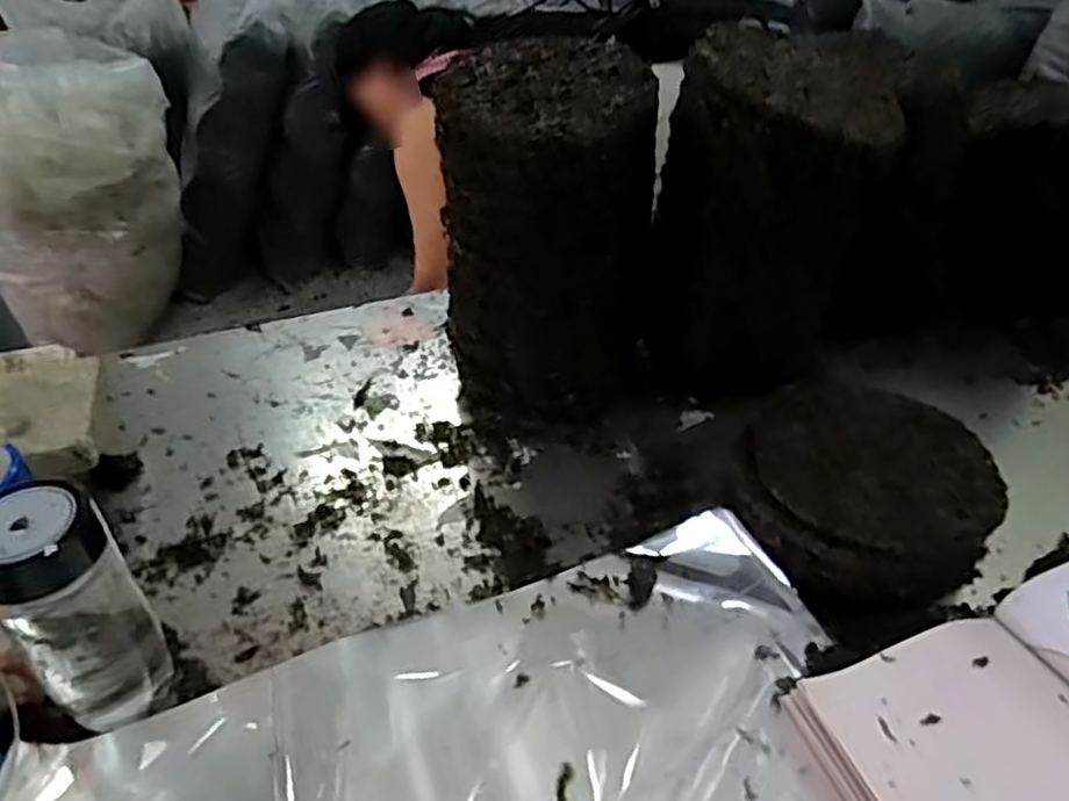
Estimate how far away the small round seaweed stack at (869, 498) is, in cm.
65.5
